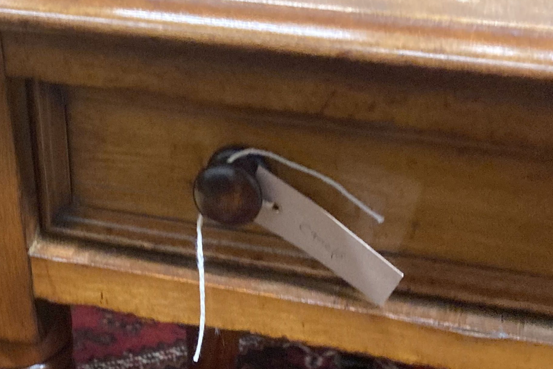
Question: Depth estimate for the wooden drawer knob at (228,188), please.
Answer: 666 millimeters.

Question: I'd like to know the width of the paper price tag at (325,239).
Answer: 26 millimeters.

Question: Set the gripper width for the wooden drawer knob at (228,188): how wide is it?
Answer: 46 millimeters.

